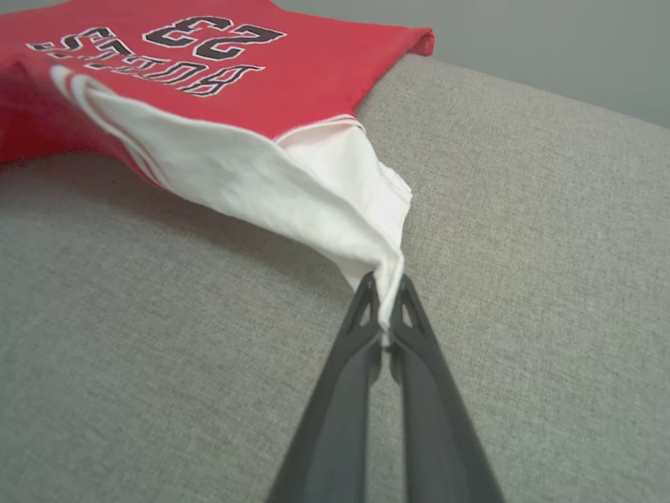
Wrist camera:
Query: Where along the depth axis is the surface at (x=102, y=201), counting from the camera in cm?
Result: 20.1 centimeters
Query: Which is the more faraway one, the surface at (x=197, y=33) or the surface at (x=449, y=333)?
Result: the surface at (x=197, y=33)
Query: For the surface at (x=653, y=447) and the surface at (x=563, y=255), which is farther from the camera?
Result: the surface at (x=563, y=255)
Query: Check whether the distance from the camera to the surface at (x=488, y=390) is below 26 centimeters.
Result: yes
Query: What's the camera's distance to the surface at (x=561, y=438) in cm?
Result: 13.2 centimeters
